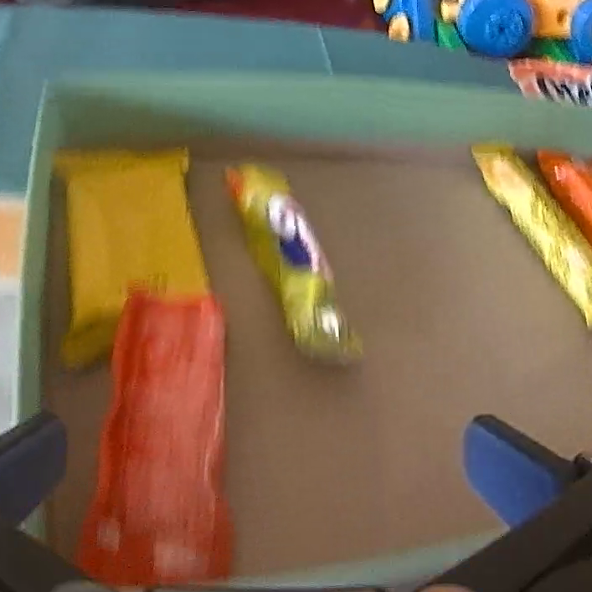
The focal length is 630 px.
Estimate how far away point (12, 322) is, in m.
0.265
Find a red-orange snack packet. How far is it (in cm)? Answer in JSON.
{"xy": [160, 518], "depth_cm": 20.9}
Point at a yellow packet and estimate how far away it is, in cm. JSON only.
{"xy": [127, 212], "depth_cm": 28.3}
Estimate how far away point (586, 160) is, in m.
0.381
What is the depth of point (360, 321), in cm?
29.3
